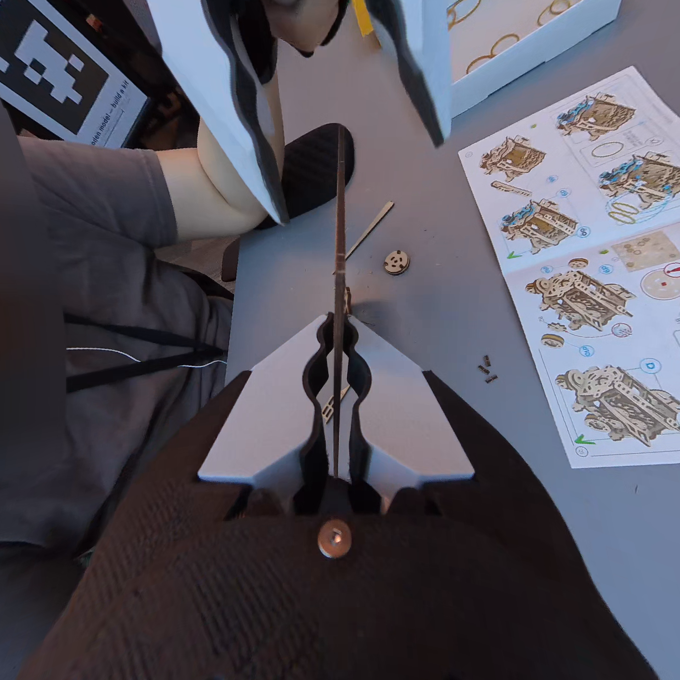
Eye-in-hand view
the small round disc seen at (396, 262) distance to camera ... 12 in
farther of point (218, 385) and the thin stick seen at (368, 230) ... point (218, 385)
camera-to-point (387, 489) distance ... 3 in
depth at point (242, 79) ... 4 in
